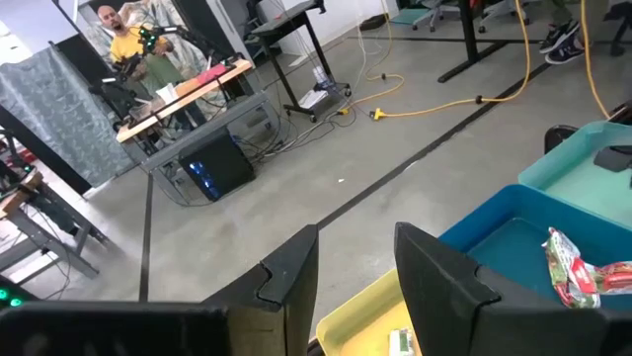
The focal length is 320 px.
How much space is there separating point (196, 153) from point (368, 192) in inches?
59.02

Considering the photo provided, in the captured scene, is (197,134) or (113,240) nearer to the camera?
(197,134)

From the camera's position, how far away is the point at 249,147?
10.771ft

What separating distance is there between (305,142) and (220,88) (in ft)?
3.01

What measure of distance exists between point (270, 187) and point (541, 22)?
2.99 m

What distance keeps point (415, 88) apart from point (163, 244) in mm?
2647

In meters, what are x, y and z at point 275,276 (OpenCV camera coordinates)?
(-0.009, 0.020, 0.067)

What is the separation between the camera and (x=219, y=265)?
2.16 meters

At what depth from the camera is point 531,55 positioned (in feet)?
8.66

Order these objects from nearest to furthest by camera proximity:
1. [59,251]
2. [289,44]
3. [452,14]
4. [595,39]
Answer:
[595,39] → [59,251] → [452,14] → [289,44]

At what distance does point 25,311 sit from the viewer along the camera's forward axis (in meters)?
0.04

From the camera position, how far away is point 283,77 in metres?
3.34

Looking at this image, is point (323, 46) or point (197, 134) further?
point (323, 46)

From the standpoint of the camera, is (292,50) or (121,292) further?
(292,50)

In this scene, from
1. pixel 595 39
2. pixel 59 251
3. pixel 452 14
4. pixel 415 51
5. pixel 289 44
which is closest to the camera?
pixel 595 39

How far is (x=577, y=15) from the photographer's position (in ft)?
7.93

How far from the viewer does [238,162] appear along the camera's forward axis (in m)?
2.82

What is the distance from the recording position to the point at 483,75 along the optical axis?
2.71 meters

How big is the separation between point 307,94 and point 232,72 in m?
0.98

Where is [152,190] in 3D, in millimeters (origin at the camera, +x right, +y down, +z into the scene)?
(-1930, 106, 3689)

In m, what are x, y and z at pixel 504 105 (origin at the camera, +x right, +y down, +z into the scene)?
(1.321, -0.541, 2.265)

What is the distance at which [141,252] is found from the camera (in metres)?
2.71

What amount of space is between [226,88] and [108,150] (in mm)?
2691
